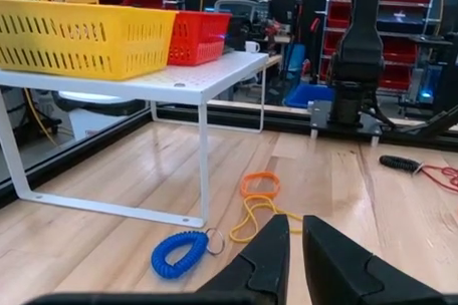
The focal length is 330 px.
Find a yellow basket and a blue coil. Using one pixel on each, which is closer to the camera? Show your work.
Yellow basket: at (104, 42), depth ≈ 25.1 cm
Blue coil: at (196, 238), depth ≈ 29.5 cm
Comparison: 25.1 < 29.5
Closer to the camera: yellow basket
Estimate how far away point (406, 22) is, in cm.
333.4
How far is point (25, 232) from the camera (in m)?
0.301
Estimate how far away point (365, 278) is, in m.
0.064
